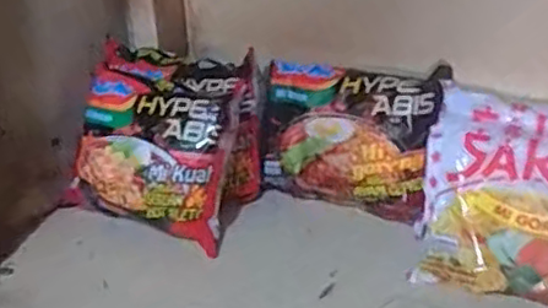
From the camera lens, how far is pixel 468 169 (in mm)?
441

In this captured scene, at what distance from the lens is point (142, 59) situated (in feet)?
1.841

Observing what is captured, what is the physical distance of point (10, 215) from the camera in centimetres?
50.0

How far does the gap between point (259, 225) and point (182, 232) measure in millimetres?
54

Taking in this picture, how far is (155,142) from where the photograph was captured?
0.486 metres

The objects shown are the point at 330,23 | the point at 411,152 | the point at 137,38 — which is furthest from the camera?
the point at 137,38

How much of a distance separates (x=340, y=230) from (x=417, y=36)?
0.466ft

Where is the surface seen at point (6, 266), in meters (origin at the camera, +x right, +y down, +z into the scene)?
(-0.175, 0.074, 0.477)

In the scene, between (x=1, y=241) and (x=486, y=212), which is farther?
(x=1, y=241)

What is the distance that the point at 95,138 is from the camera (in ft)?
1.674

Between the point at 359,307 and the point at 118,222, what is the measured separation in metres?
0.186

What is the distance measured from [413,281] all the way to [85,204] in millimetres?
240

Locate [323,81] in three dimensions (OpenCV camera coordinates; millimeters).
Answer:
(34, -51, 512)

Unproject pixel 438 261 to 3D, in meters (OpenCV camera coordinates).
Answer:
(0.097, 0.063, 0.443)

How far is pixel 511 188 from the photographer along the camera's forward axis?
42.6cm

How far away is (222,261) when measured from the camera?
0.477 meters

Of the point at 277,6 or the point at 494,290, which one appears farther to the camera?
the point at 277,6

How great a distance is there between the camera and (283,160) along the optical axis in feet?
1.735

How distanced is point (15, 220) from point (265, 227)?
0.571 feet

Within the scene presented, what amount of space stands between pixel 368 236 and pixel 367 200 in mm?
24

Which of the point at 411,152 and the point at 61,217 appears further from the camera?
the point at 61,217

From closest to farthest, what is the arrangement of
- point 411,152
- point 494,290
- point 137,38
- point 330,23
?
point 494,290, point 411,152, point 330,23, point 137,38

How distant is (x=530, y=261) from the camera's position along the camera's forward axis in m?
0.417
